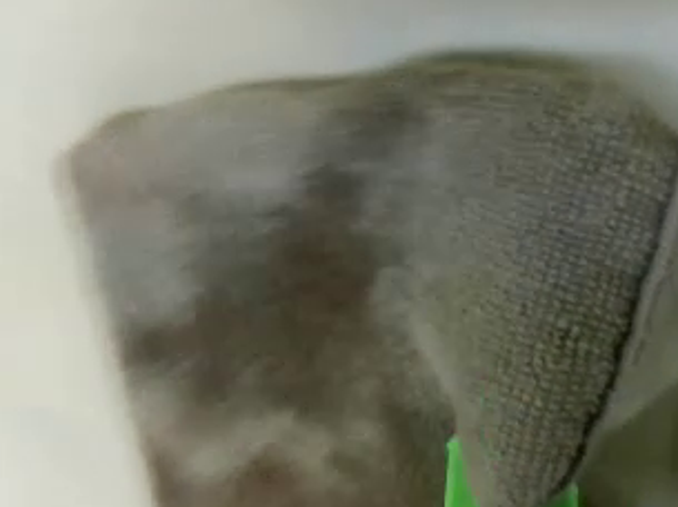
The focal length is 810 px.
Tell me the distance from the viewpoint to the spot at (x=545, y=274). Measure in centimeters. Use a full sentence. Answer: In camera coordinates, the spot at (x=545, y=274) has a depth of 12.8 cm.
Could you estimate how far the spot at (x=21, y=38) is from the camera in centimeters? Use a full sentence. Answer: Measured from the camera, the spot at (x=21, y=38) is 20.3 cm away.
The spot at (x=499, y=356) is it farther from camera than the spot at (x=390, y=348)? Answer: No
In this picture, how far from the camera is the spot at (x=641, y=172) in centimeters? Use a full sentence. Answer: Looking through the camera, the spot at (x=641, y=172) is about 11.9 cm away.
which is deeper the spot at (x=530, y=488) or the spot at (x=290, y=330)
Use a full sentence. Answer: Given the spot at (x=530, y=488) and the spot at (x=290, y=330), the farther one from the lens is the spot at (x=290, y=330).
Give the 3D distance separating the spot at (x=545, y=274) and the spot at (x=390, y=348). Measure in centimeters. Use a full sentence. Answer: Going straight from the spot at (x=545, y=274) to the spot at (x=390, y=348) covers 5.6 cm.
